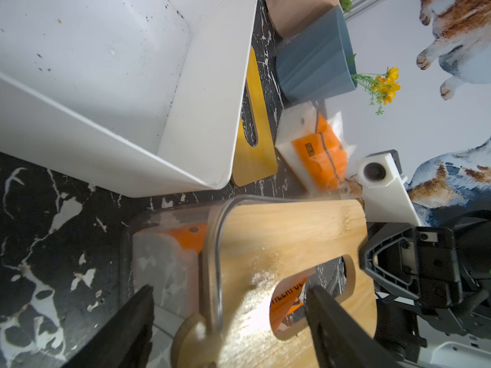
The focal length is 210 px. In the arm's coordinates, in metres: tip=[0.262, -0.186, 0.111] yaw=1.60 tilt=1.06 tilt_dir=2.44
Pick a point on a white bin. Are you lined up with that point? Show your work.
White bin: pixel (67, 91)
Where the gripper would land if lowered straight down: (233, 296)
Offset right in the image ≈ -0.058 m
Offset up in the image ≈ 0.115 m
Image right, in the arm's axes = (cos(yaw), sin(yaw)) = (cos(1.60), sin(1.60)) = (-0.029, 1.000)
Image up, in the arm's axes = (-sin(yaw), cos(yaw)) = (-1.000, -0.029)
Move = offset right × image right + offset up × image up = -0.058 × (-0.029, 1.000) + 0.115 × (-1.000, -0.029) = (-0.113, -0.061) m
Target = tip + move = (0.262, -0.186) + (-0.113, -0.061) = (0.149, -0.247) m
Length of the move = √((-0.113)² + (-0.061)²) = 0.128 m
Lined up (within 0.02 m)? 0.128 ≥ 0.02, so no
